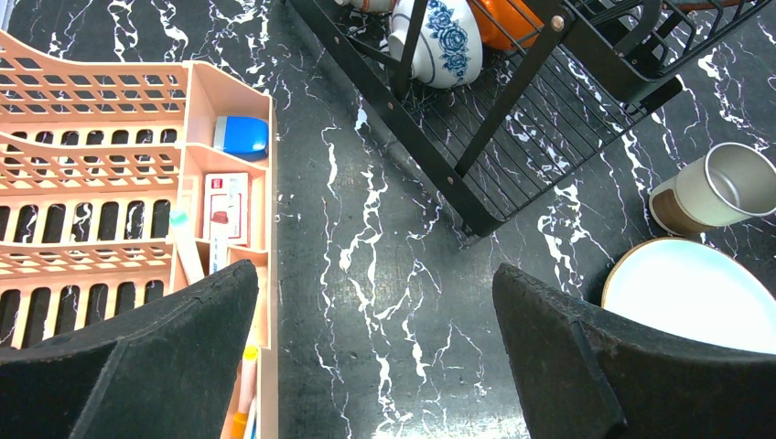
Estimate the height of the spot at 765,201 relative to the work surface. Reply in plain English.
The spot at 765,201 is 2.8 in above the work surface.
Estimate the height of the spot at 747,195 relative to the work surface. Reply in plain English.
The spot at 747,195 is 2.1 in above the work surface.
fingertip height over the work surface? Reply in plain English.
The tool tip's height over the work surface is 9.2 in.
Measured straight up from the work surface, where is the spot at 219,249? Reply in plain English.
Measured up from the work surface, the spot at 219,249 is at 3.2 in.
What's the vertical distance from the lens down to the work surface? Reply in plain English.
The lens's height over the work surface is 15.0 in.
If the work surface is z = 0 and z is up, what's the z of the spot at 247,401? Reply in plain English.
Relative to the work surface, the height of the spot at 247,401 is 2.6 in.
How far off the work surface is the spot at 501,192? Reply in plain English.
Measured up from the work surface, the spot at 501,192 is at 0.0 in.
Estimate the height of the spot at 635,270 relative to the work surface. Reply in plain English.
Measured up from the work surface, the spot at 635,270 is at 0.7 in.
